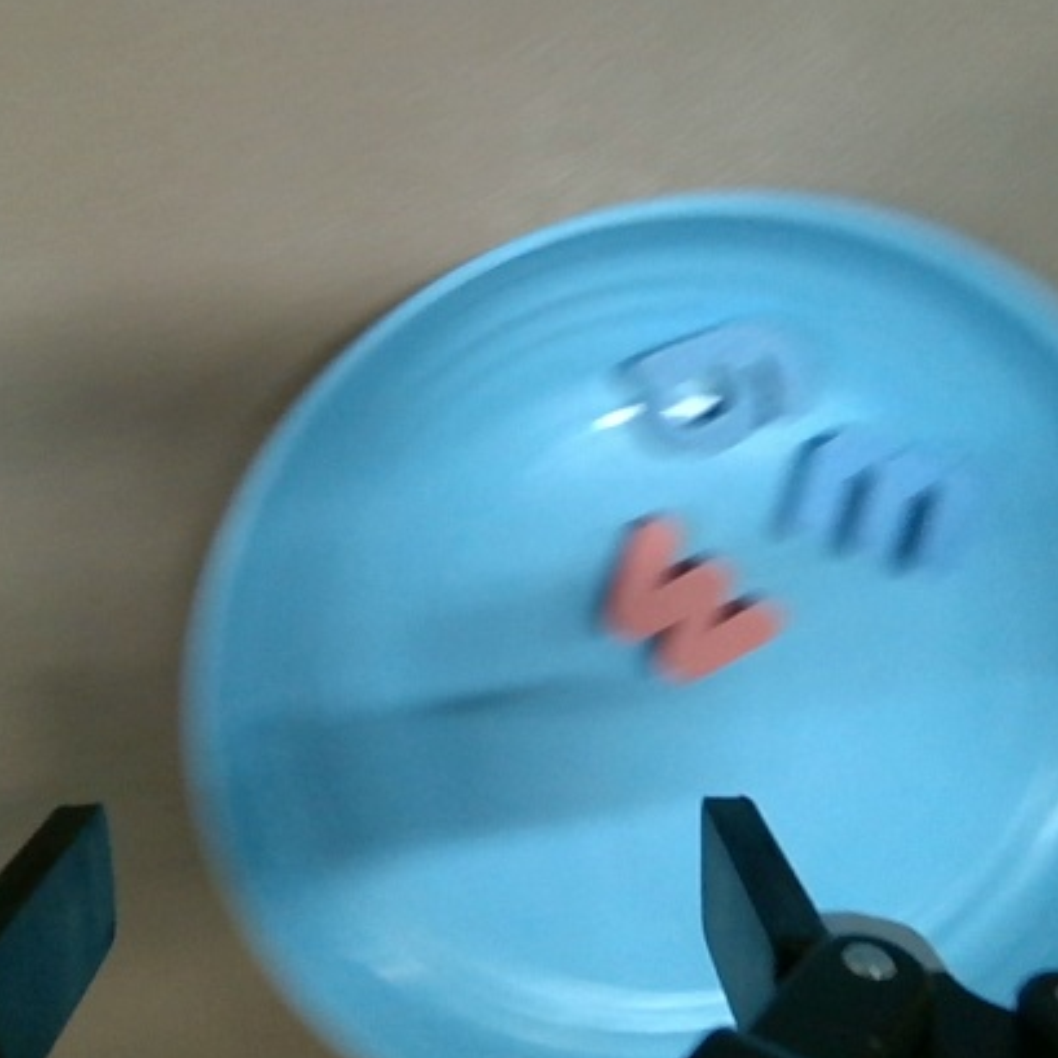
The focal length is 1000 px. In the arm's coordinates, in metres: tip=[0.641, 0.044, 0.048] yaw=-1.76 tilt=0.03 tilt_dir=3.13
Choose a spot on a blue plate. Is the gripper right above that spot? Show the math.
Blue plate: pixel (415, 598)
Going straight down, the gripper lands at: (418, 700)
Offset right in the picture: about -0.001 m
Offset up in the picture: about 0.022 m
Picture right, in the arm's axes = (cos(yaw), sin(yaw)) = (cos(-1.76), sin(-1.76)) = (-0.188, -0.982)
Picture up, in the arm's axes = (-sin(yaw), cos(yaw)) = (0.982, -0.188)
Move = offset right * picture right + offset up * picture up = -0.001 * (-0.188, -0.982) + 0.022 * (0.982, -0.188) = (0.022, -0.003) m
Goal = tip + move = (0.641, 0.044) + (0.022, -0.003) = (0.663, 0.041) m
Distance to move = sqrt(0.022^2 + (-0.003)^2) = 0.022 m
Lined up (within 0.02 m)? 0.022 >= 0.02, so no
